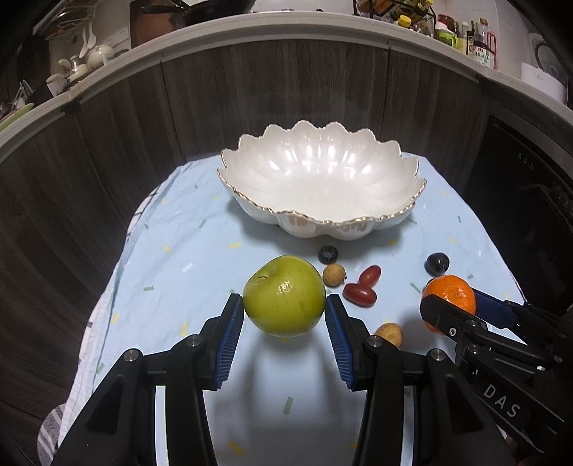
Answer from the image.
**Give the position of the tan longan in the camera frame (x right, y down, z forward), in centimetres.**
(4.8, 3.1, 20.8)

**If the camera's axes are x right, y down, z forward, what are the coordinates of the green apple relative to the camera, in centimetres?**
(0.1, 2.6, 10.5)

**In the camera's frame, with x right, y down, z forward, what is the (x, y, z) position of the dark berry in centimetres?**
(4.8, 1.1, 23.2)

